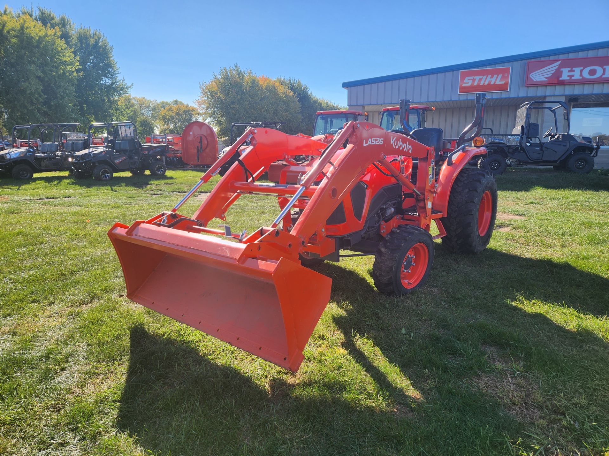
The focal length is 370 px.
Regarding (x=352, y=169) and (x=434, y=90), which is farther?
(x=434, y=90)

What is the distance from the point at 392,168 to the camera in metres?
3.74

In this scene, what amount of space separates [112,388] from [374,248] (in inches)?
104

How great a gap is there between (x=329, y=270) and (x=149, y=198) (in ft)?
24.9

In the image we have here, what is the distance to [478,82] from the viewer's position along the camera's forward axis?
1756 cm

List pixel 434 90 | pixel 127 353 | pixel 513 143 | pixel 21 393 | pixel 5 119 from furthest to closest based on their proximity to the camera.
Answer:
pixel 5 119 > pixel 434 90 > pixel 513 143 > pixel 127 353 > pixel 21 393

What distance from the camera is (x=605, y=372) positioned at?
2621mm

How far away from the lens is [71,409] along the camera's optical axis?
7.66ft

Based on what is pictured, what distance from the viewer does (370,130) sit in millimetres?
3309

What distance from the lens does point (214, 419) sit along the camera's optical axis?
228cm

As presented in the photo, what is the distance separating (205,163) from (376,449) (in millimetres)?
15520

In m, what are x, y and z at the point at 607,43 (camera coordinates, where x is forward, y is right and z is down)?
(15.80, 12.91, -7.88)

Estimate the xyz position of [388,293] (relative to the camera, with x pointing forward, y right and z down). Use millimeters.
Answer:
(3803, 860, 675)

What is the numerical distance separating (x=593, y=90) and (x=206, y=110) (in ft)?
86.7

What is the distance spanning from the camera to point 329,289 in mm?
2709

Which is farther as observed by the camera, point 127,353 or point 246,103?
point 246,103

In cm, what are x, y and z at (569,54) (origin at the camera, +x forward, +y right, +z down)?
(1644, 1173, -768)

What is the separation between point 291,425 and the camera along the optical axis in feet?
7.36

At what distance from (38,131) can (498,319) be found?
17.8 metres

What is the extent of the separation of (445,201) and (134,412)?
3774 millimetres

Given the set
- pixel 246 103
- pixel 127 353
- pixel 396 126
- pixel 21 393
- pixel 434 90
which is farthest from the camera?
pixel 246 103

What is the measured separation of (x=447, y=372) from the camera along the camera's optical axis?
2676 millimetres
